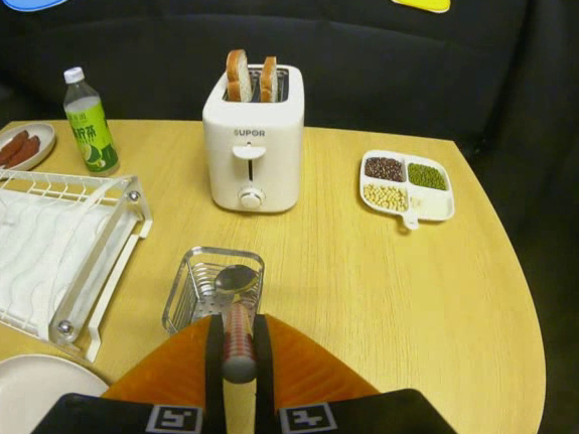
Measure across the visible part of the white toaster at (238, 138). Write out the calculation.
Real size ~ 11.3 cm
Edges: (204, 138), (302, 138)
Size in the image = 302 - 204 = 98 px
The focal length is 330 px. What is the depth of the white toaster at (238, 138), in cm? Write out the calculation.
Distance = focal length * real size / size in the image = 330 * 11.3 / 98 = 38.1 cm
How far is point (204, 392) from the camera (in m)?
0.08
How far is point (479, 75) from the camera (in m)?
0.61
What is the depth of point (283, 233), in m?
0.42
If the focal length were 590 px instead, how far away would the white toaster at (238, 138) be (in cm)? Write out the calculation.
Distance = focal length * real size / size in the image = 590 * 11.3 / 98 = 68.0 cm
